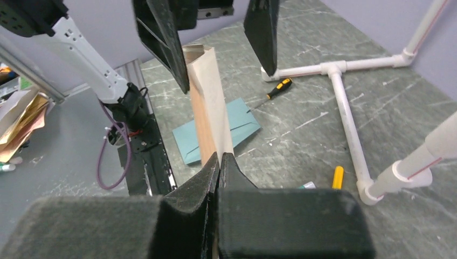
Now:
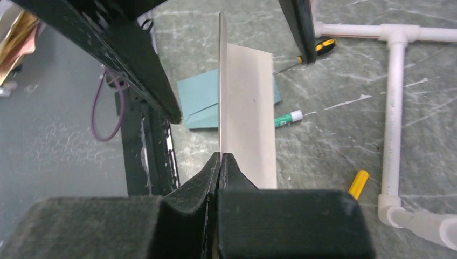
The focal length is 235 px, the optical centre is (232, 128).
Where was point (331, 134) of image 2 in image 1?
[306, 145]
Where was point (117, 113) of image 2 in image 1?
[121, 165]
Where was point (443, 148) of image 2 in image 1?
[391, 138]
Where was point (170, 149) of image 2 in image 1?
[173, 185]
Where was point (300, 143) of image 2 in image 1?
[284, 157]
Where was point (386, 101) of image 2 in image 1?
[340, 113]
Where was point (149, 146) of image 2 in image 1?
[153, 186]
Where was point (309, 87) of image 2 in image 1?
[280, 115]
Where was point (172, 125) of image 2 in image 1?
[172, 165]
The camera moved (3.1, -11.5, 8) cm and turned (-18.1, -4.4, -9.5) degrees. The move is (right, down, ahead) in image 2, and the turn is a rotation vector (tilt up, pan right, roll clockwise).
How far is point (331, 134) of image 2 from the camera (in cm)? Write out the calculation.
In image 1: (306, 145)
Lens distortion: small
Corrected for the turn = (306, 145) rotated by (18.1, 4.4, 9.5) degrees = (330, 84)
Parallax in y = 84 − 134 = -50 px
Pixels from centre = 84 − 128 = -44 px
Depth = (focal length × move down − pixels from centre × move ahead) ÷ parallax = (235 × (-11.5) − (-44) × 8) ÷ (-50) = (-2702.5 − (-352)) ÷ (-50) = -2350.5 ÷ (-50) = 47.0 cm
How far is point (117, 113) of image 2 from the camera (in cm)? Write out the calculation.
In image 1: (121, 165)
Lens distortion: small
Corrected for the turn = (121, 165) rotated by (18.1, 4.4, 9.5) degrees = (143, 73)
Parallax in y = 73 − 113 = -40 px
Pixels from centre = 73 − 128 = -55 px
Depth = (focal length × move down − pixels from centre × move ahead) ÷ parallax = (235 × (-11.5) − (-55) × 8) ÷ (-40) = (-2702.5 − (-440)) ÷ (-40) = -2262.5 ÷ (-40) = 56.6 cm
